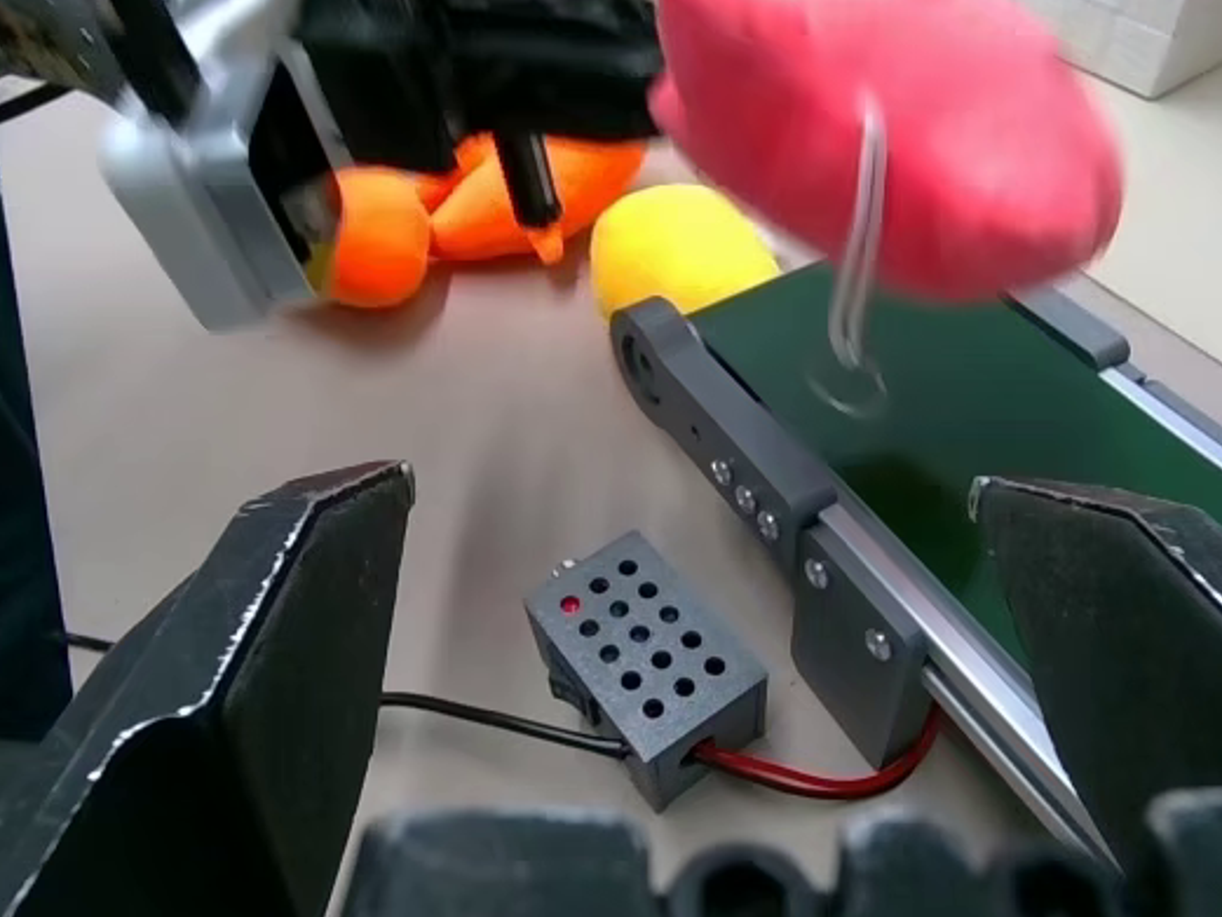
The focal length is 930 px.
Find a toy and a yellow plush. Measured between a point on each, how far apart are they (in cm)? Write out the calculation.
Toy: at (1002, 179), depth ≈ 16.1 cm
Yellow plush: at (674, 242), depth ≈ 33.7 cm
Offset in the image plane ≈ 5.5 cm
Depth offset = 33.7 − 16.1 = 17.6 cm
Distance = √(offset in the image plane² + depth offset²) = √(5.5² + 17.6²) = 18.4 cm
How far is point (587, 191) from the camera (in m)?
0.38
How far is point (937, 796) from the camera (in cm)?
23.4
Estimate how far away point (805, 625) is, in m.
0.24
